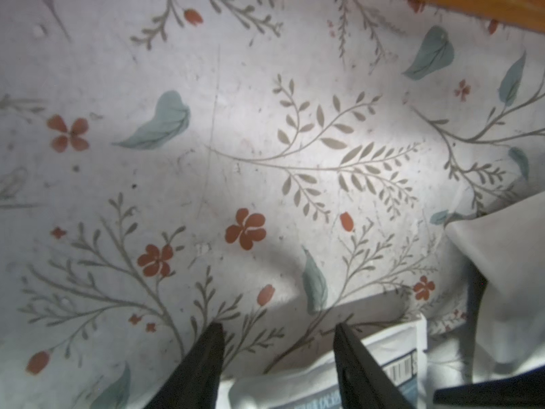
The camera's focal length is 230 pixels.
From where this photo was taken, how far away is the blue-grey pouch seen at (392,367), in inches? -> 4.3 in.
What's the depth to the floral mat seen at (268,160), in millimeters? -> 97 mm.
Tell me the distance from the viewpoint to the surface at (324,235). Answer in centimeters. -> 10.7 cm.
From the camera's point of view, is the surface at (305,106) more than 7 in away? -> No.
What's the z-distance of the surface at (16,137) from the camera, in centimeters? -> 7.5 cm.
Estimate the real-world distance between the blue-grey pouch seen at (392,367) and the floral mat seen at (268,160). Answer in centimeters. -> 10.9 cm.
